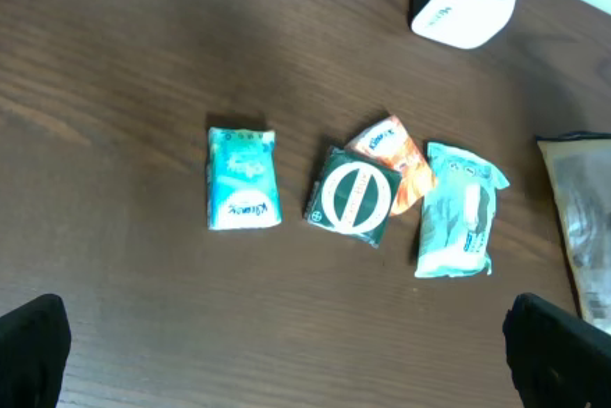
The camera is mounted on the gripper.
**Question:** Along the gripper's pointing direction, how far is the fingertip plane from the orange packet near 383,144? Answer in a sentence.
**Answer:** The forward offset of the orange packet near 383,144 from the gripper's fingertips along the gripper's axis is 0.285 m.

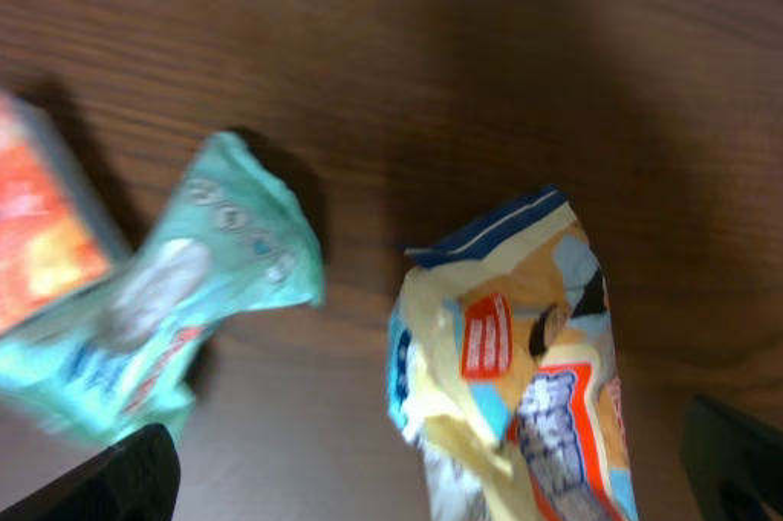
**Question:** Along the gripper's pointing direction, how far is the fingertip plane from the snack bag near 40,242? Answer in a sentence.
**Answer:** The forward offset of the snack bag near 40,242 from the gripper's fingertips along the gripper's axis is 0.088 m.

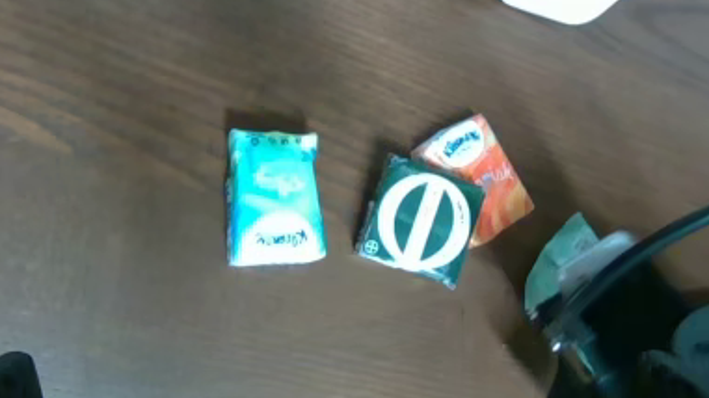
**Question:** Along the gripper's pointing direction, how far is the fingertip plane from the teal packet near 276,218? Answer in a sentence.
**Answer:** The forward offset of the teal packet near 276,218 from the gripper's fingertips along the gripper's axis is 0.215 m.

